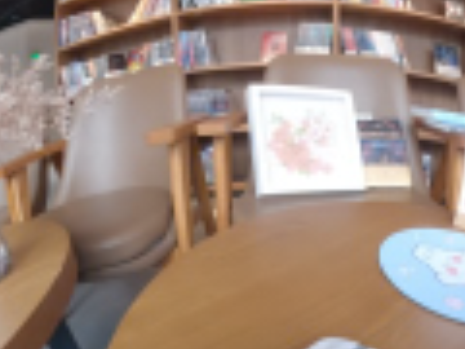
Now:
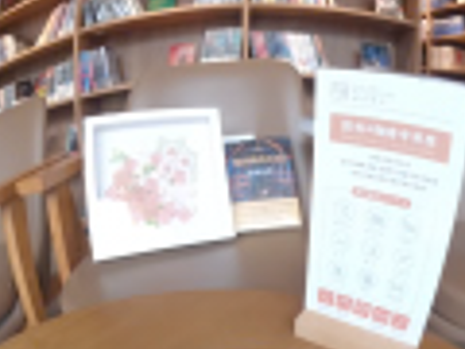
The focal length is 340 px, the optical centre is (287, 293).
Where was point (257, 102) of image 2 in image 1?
[373, 91]
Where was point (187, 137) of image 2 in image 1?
[327, 111]
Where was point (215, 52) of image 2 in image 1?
[309, 42]
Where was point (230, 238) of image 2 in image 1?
[362, 190]
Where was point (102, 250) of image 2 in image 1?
[266, 187]
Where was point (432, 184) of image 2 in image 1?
out of view
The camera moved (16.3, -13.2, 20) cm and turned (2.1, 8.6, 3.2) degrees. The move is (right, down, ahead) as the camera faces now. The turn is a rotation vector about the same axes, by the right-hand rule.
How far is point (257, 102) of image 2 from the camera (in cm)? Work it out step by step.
Match in image 1: (373, 91)
Lens distortion: too large to triangulate
Depth by eye ~ 72.4 cm
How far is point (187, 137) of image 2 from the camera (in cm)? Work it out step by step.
Match in image 1: (327, 111)
Lens distortion: too large to triangulate
Depth by eye ~ 61.5 cm
